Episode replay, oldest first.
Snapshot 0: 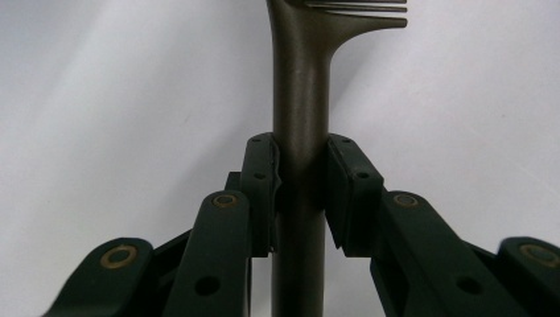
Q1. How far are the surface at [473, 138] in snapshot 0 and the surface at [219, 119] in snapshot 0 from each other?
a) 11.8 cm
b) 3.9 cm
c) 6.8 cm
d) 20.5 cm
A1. a

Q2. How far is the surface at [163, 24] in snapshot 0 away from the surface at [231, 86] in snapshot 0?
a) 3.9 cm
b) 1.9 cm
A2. a

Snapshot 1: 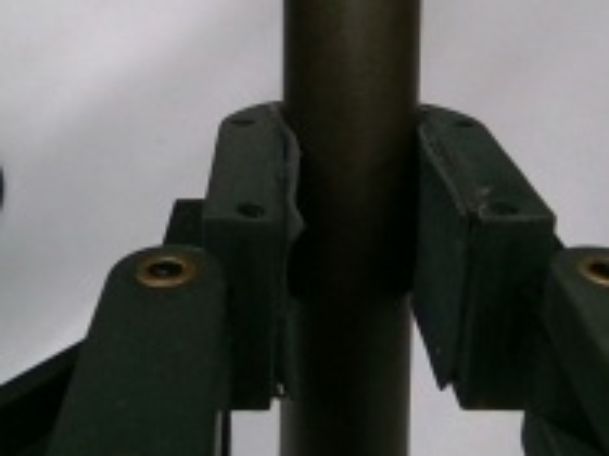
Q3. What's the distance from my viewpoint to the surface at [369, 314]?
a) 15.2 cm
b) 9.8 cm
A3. b

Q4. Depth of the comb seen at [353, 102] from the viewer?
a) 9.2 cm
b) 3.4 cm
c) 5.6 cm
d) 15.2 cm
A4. a

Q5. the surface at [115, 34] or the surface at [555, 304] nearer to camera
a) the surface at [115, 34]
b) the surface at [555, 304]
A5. b

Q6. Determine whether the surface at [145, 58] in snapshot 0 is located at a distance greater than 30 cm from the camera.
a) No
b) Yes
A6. a

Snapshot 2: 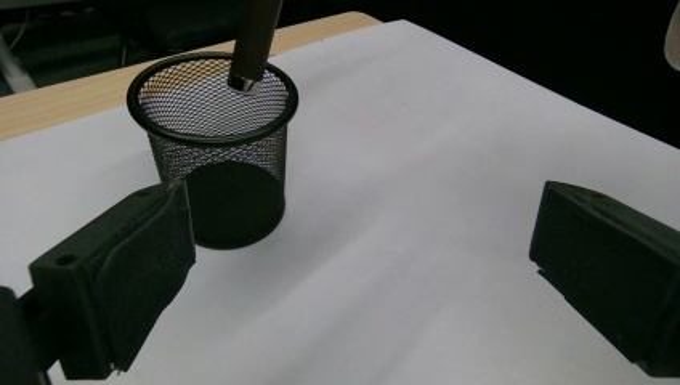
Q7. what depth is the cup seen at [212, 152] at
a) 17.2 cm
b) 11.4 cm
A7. a

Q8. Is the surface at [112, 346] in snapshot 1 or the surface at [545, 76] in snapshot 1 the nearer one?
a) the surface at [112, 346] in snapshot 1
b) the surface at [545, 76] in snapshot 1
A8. a

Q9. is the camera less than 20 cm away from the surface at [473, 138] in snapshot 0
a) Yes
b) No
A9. a

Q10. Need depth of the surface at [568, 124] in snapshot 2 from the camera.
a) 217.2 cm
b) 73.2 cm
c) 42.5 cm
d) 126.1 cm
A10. c

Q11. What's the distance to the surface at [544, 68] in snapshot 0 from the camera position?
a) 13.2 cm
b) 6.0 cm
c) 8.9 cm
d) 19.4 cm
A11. a

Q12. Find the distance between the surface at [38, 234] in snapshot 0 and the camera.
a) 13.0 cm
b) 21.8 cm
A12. a

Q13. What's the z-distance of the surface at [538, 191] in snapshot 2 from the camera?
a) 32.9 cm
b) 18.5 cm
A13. a

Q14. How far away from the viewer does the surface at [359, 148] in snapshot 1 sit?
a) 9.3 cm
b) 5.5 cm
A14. a

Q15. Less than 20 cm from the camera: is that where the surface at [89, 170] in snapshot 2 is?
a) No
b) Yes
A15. a

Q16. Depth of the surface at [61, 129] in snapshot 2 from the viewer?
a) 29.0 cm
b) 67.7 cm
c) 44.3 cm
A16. a

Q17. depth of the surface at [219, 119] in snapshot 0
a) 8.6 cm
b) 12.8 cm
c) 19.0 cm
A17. b

